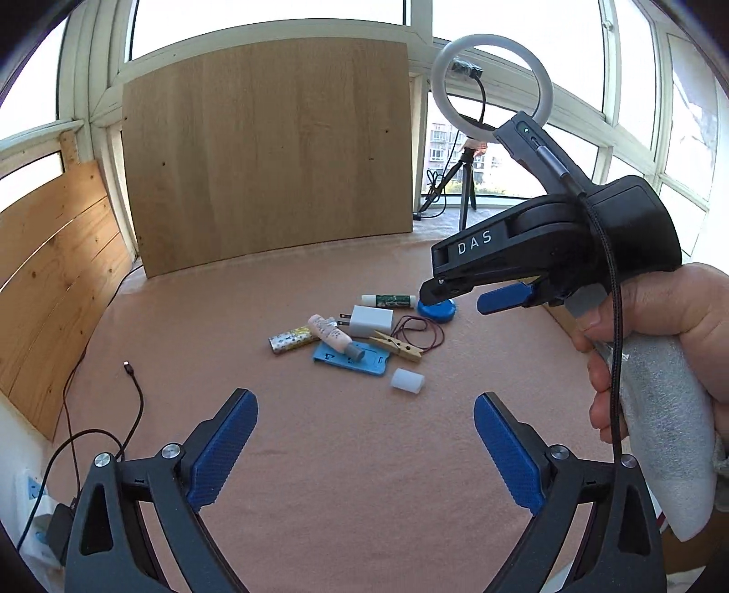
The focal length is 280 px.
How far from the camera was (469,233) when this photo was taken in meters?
0.132

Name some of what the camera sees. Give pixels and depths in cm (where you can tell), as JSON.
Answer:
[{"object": "tripod", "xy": [466, 176], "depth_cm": 53.9}, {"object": "black cable", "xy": [141, 402]}, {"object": "plywood board", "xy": [269, 150], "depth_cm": 40.6}]

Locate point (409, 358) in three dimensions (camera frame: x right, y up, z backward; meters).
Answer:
(0.047, -0.052, -0.298)

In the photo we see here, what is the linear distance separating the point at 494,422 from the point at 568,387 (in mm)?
262

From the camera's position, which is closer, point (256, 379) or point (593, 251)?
point (593, 251)

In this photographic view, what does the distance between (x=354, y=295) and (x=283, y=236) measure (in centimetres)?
20.3

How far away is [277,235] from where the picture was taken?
483 mm

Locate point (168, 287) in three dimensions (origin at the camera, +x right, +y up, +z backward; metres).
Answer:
(-0.349, 0.041, -0.404)

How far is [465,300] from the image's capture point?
38.3 cm

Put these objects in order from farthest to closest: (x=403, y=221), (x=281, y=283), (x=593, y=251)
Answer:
(x=403, y=221) > (x=281, y=283) > (x=593, y=251)

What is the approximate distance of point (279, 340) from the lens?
12.02 inches

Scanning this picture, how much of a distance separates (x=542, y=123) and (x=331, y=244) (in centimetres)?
51.1

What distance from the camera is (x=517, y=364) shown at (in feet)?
0.958

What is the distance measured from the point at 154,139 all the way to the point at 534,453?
1.990ft

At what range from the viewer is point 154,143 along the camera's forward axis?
12.76 inches

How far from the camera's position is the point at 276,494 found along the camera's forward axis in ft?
0.606

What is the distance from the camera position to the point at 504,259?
12.4cm

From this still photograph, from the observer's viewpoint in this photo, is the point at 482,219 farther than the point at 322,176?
Yes
